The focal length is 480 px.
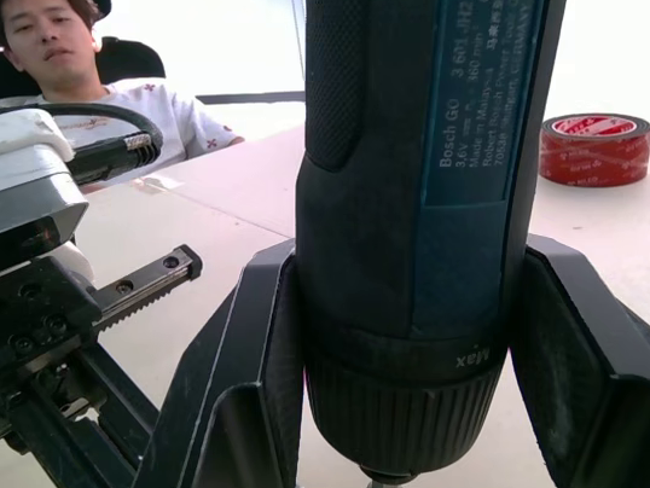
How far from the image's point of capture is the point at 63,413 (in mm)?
140

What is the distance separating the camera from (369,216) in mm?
65

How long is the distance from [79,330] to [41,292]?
1.7 centimetres

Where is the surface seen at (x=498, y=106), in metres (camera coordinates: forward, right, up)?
(0.059, 0.022, 0.018)

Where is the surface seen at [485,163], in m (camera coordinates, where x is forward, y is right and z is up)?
(0.062, 0.021, 0.011)

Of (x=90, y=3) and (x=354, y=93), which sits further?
(x=90, y=3)

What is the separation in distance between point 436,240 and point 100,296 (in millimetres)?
136

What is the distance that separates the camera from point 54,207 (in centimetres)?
10.1

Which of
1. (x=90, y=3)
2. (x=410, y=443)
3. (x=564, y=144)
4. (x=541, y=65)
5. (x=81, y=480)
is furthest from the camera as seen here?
(x=90, y=3)

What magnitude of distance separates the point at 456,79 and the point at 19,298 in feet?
0.469

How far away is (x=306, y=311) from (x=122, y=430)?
86 mm

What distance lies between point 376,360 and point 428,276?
0.017m

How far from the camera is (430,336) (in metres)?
0.071

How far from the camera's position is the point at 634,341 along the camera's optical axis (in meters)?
0.060

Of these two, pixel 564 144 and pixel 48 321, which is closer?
pixel 48 321

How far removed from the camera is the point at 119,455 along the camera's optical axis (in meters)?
0.131

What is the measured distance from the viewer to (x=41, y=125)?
0.342ft

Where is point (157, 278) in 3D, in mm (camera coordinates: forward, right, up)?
(178, -62, -13)

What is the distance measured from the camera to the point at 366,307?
0.071 m

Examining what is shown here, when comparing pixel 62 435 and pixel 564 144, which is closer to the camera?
pixel 62 435

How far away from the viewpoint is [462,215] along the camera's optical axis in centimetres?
6.4

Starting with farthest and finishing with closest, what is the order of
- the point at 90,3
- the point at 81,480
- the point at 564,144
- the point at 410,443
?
1. the point at 90,3
2. the point at 564,144
3. the point at 81,480
4. the point at 410,443
